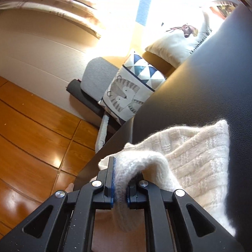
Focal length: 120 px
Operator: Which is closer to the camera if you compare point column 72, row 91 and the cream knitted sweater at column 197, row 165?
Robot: I'd say the cream knitted sweater at column 197, row 165.
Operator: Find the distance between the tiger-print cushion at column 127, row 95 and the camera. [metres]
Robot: It's about 0.789 m away.
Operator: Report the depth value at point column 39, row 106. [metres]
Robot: About 1.209 m from the camera.
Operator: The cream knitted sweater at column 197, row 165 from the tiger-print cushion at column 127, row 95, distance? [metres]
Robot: Somewhere around 0.727 m.
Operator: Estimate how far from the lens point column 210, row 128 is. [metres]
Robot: It's about 0.116 m away.
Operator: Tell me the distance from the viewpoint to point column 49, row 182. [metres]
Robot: It's about 0.819 m away.
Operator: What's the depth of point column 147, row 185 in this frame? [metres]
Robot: Around 0.078 m.
